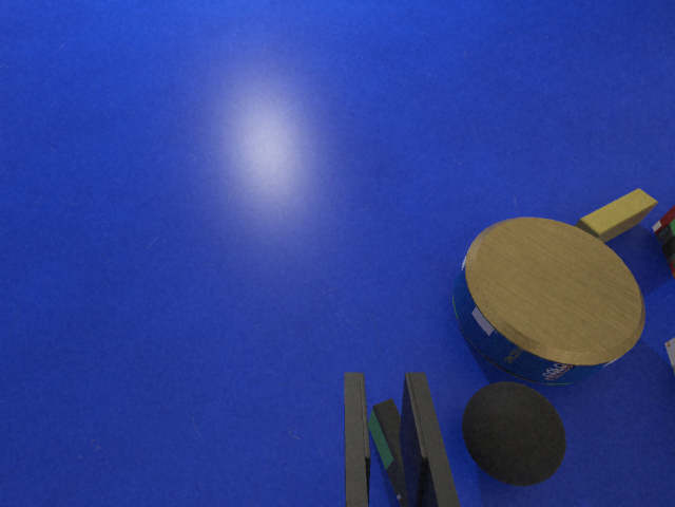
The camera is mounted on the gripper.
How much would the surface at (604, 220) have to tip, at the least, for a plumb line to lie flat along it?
roughly 90 degrees
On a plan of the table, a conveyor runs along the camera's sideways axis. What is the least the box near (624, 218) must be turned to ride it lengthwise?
roughly 29 degrees
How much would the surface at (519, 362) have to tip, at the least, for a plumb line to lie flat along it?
roughly 0 degrees
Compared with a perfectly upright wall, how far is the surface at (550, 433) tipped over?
roughly 65 degrees
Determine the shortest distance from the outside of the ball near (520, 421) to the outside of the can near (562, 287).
roughly 0.5 inches
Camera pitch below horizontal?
roughly 54 degrees
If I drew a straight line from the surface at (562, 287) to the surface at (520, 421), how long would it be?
roughly 2.9 inches
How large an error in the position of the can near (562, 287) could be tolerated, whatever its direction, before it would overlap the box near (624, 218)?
roughly 0.6 inches
